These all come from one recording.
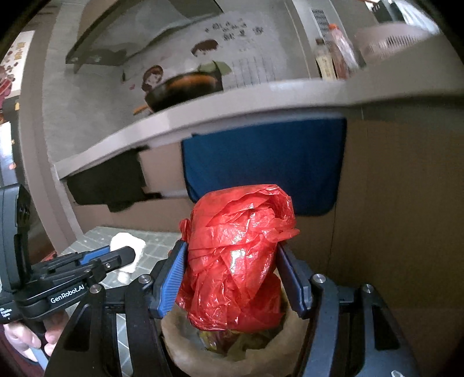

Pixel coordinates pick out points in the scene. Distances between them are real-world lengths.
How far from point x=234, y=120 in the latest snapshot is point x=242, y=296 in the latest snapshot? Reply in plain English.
Straight line: 34.8 centimeters.
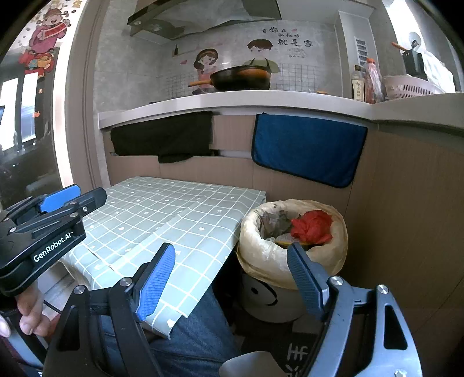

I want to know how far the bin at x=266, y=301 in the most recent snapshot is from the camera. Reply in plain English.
I'd say 36.5 centimeters.
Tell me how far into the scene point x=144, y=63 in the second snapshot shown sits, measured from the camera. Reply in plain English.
Its depth is about 95.7 centimeters.
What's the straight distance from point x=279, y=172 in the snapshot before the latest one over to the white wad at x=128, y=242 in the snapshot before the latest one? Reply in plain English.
roughly 30.9 centimeters
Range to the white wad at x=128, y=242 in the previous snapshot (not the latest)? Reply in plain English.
Looks like 17.5 centimeters.
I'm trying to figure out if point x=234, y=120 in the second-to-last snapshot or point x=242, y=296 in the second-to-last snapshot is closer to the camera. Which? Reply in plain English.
The nearer one is point x=242, y=296 in the second-to-last snapshot.
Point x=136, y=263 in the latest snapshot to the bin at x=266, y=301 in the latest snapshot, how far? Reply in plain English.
Around 30.0 centimeters, point to point.
